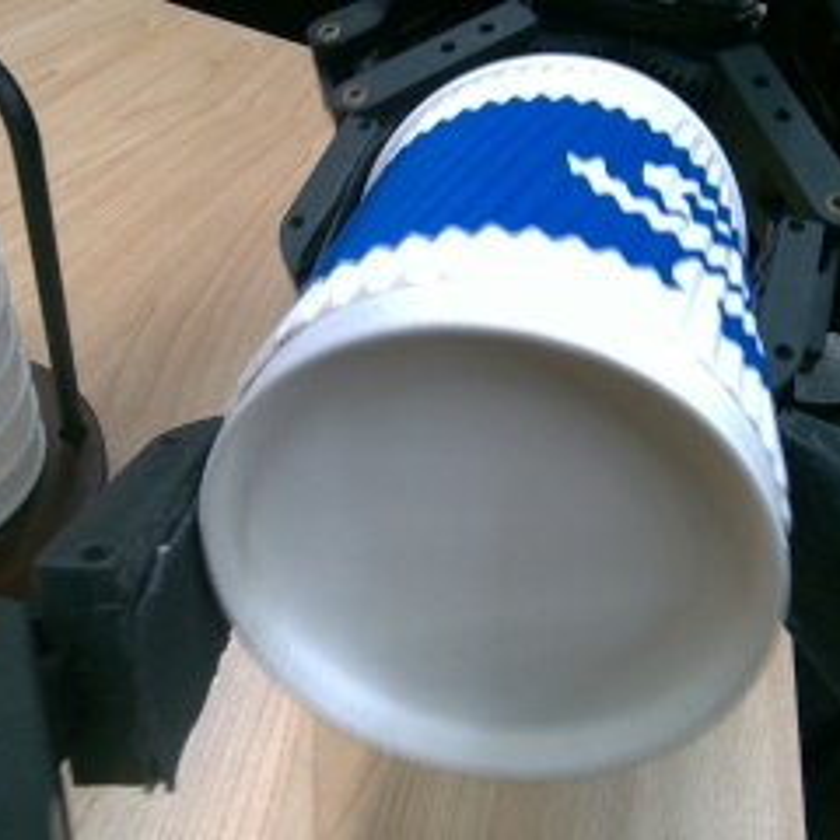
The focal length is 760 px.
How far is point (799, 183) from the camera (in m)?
0.135
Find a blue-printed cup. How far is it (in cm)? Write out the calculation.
Position in the image: (495, 516)
Opposite edges: (207, 470), (763, 382)
Size in the image = sqrt((763 - 207)^2 + (470 - 382)^2) = 563 px
Actual size: about 5.3 cm
Distance from the camera = focal length * actual size / size in the image = 760 * 5.3 / 563 = 7.2 cm
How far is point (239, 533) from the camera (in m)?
0.077
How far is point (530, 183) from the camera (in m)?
0.076
